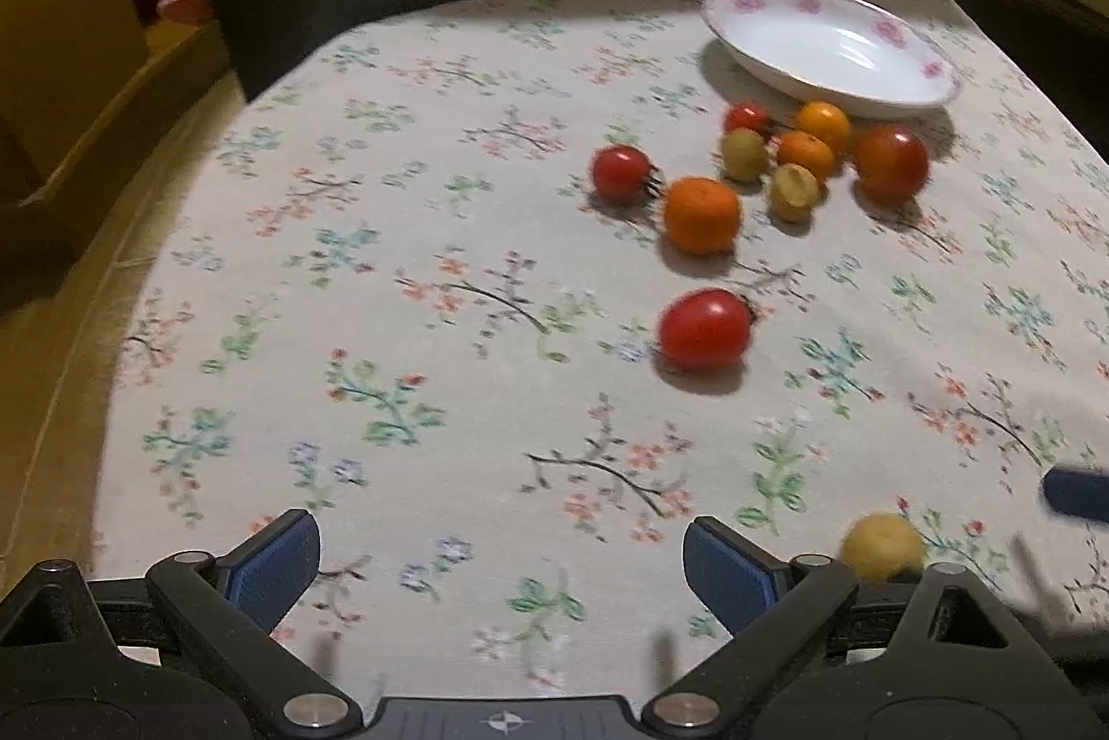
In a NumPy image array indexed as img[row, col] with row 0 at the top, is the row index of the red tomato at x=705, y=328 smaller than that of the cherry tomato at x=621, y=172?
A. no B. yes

A.

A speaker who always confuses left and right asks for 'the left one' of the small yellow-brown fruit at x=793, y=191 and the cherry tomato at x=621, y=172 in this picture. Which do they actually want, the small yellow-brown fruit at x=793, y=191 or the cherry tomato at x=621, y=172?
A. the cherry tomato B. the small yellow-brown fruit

B.

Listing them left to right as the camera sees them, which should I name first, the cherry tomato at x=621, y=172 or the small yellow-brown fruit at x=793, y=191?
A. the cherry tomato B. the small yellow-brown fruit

A.

